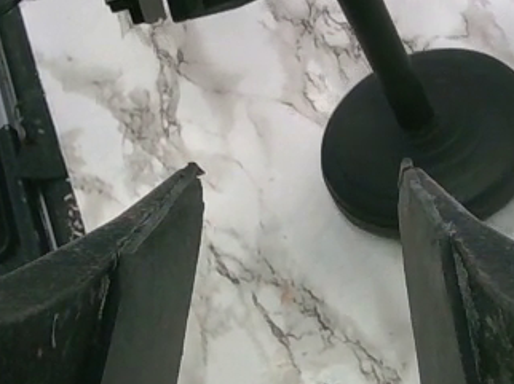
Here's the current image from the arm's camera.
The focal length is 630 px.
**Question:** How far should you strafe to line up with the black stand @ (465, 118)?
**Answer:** Roughly 7.5 cm right.

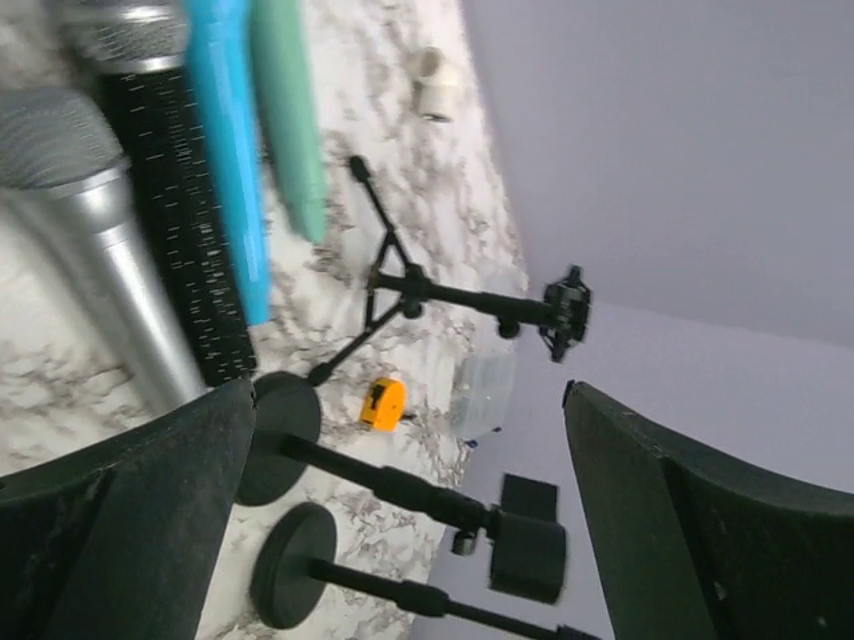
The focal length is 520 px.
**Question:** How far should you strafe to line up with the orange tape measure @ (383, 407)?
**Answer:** Roughly 4.3 cm left.

